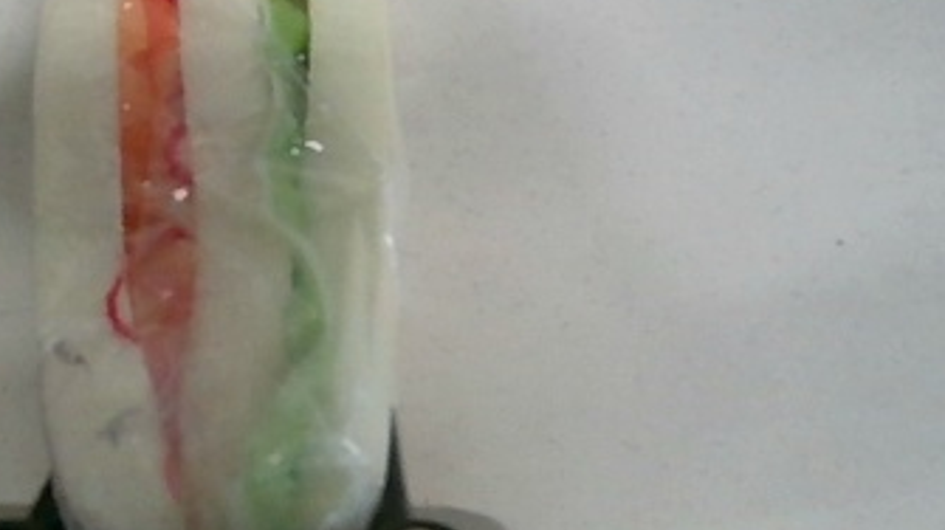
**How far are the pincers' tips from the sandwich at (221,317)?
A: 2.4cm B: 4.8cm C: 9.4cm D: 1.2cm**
B

